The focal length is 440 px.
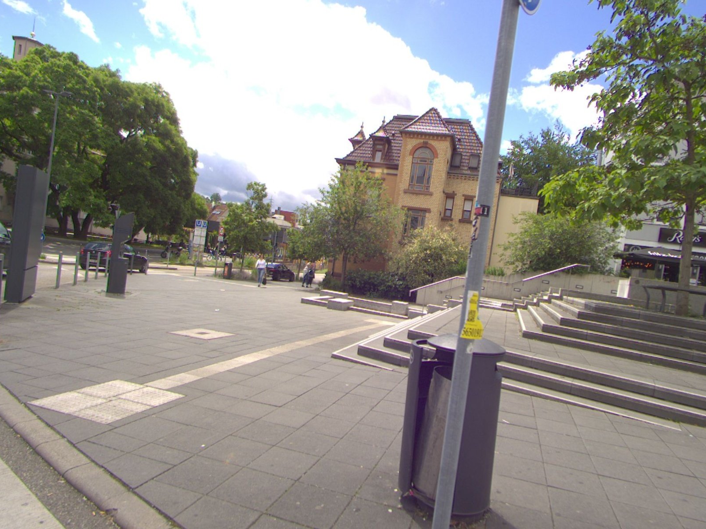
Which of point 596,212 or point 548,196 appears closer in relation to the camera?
point 596,212

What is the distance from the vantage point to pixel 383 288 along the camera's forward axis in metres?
24.8

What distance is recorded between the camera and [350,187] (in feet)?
88.3

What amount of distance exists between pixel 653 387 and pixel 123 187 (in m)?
43.7

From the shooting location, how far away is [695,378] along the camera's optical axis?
6027 mm

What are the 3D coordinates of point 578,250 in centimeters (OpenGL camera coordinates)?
(1073, 65, -2023)

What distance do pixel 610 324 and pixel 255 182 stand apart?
91.1 feet

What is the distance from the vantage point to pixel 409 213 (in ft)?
93.6

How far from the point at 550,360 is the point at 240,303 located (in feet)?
33.5

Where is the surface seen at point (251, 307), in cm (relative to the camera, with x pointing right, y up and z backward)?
(-305, -124, -1326)

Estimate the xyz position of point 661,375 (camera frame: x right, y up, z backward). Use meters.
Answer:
(4.38, -1.52, -5.94)

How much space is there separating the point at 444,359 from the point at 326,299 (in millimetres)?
11933

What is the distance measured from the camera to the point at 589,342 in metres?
7.38

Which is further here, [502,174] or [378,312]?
[378,312]

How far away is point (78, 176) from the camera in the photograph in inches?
1454

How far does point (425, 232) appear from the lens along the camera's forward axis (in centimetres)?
2479

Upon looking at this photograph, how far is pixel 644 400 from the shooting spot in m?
5.10

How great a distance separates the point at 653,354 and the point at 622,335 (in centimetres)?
63

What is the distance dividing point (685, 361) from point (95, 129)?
136 ft

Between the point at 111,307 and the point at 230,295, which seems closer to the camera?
the point at 111,307

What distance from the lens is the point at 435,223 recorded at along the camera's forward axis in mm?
27911

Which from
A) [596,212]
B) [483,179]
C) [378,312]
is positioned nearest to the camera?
[483,179]

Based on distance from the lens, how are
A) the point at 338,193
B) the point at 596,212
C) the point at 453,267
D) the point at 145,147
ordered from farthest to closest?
1. the point at 145,147
2. the point at 338,193
3. the point at 453,267
4. the point at 596,212
